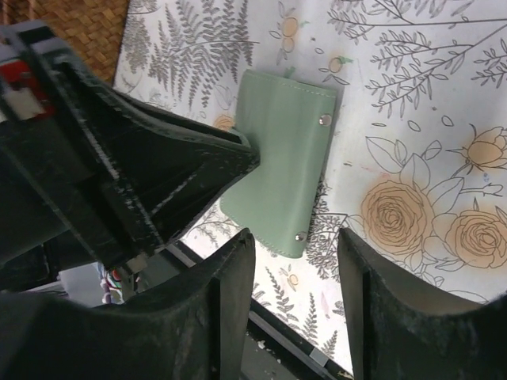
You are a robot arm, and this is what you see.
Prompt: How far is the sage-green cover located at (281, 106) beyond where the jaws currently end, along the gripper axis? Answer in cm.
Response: roughly 8.6 cm

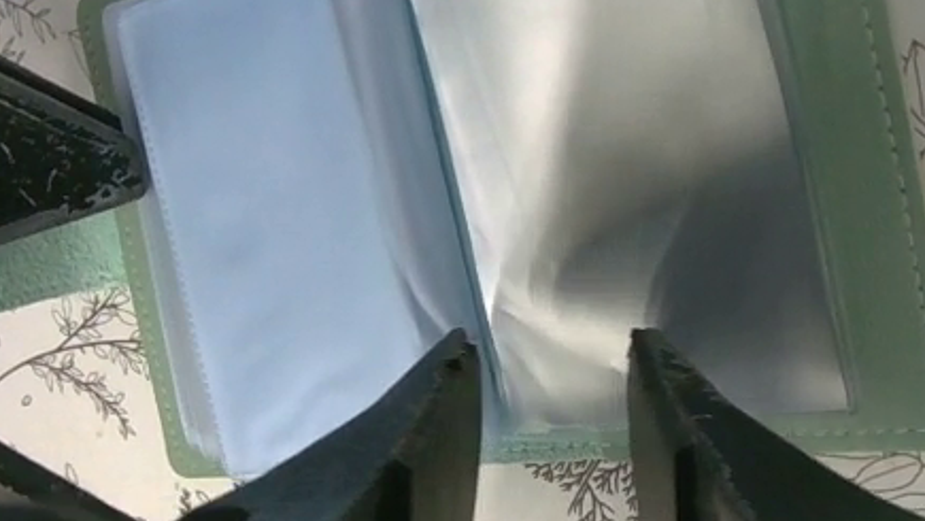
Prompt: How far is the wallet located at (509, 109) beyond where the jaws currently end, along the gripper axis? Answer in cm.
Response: roughly 3.2 cm

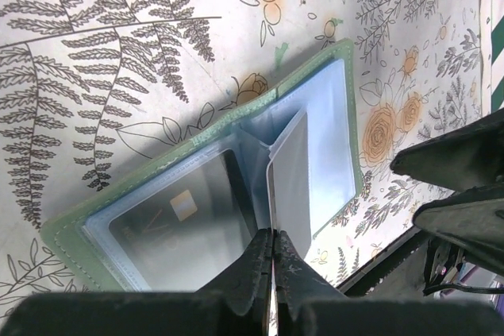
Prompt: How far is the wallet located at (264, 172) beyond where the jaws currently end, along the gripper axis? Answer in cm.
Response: roughly 1.5 cm

